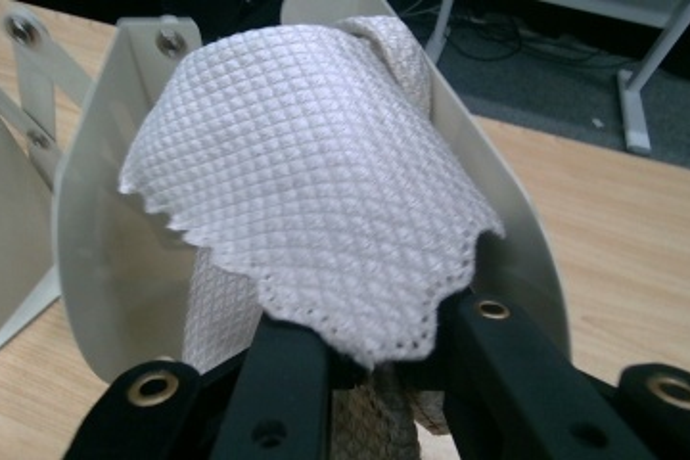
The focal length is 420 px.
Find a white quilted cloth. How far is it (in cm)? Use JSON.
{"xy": [290, 158], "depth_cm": 7.9}
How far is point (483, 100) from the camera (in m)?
1.449
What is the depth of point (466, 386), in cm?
7.1
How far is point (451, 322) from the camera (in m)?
0.075
